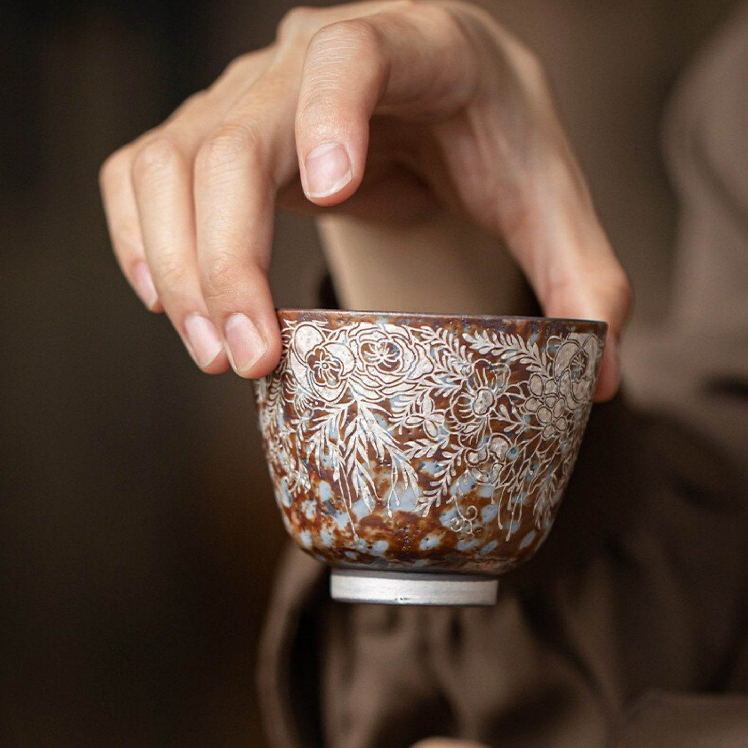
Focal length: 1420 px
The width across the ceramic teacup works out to 7.2 cm.
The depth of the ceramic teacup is 30.7 cm.
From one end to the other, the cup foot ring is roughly 3.9 cm.
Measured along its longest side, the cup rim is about 7.0 cm.
